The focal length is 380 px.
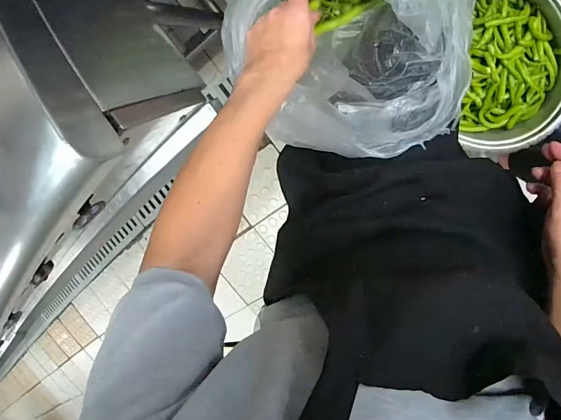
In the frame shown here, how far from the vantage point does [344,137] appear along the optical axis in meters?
0.378

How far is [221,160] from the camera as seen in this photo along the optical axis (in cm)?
36.1

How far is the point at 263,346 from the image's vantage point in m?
0.255

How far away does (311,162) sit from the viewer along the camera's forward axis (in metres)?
0.467

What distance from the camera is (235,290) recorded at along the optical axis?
1.258 m

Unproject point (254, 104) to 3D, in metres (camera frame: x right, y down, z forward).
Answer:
(-0.028, -0.108, 0.381)

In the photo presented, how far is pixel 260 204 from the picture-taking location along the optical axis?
1.131 meters

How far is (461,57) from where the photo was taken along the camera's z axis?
34.1 centimetres

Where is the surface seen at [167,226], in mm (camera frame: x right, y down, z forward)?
(-107, 15, 348)

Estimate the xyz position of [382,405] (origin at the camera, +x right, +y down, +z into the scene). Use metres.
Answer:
(0.056, 0.114, 0.194)

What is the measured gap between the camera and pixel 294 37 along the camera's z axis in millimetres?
393

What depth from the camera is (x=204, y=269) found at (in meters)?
0.350
